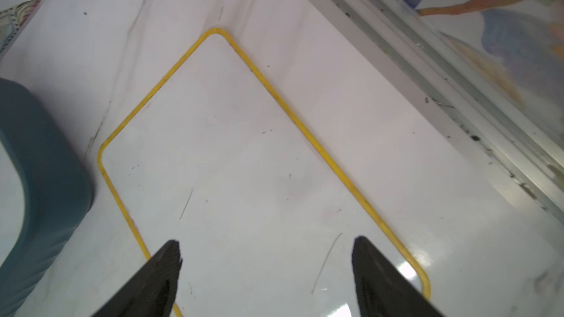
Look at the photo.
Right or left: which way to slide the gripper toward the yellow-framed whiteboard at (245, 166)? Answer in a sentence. To bring the tool in line with the yellow-framed whiteboard at (245, 166), nudge it left.
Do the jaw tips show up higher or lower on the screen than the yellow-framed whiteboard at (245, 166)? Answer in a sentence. The jaw tips are lower in the frame.
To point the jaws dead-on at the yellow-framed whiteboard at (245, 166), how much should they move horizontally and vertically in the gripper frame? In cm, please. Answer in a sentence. To line the gripper up with the yellow-framed whiteboard at (245, 166) in its own frame, it should move 1.9 cm left and 3.6 cm down.
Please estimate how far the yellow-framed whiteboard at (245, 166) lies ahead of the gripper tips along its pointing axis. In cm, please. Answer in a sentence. In the pointing direction, the distance still to close between the jaws and the yellow-framed whiteboard at (245, 166) is 12.0 cm.
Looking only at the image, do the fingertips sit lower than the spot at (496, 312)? No.
